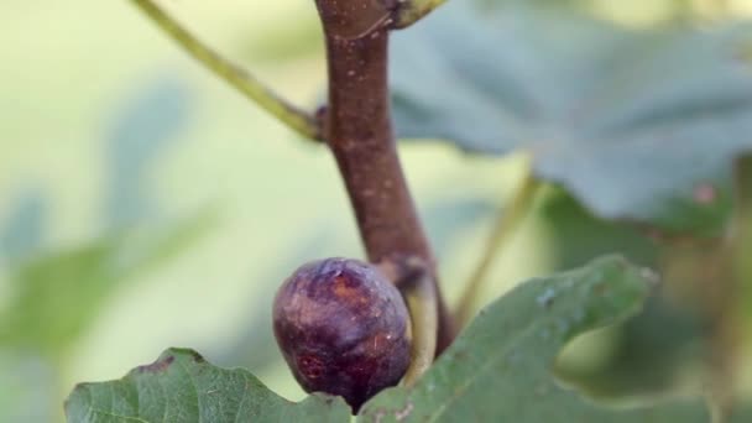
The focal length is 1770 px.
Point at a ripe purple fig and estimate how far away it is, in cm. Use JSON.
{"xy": [343, 329], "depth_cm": 48.2}
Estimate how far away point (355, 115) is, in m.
0.521
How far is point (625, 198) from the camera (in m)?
0.712
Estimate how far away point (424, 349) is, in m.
0.493
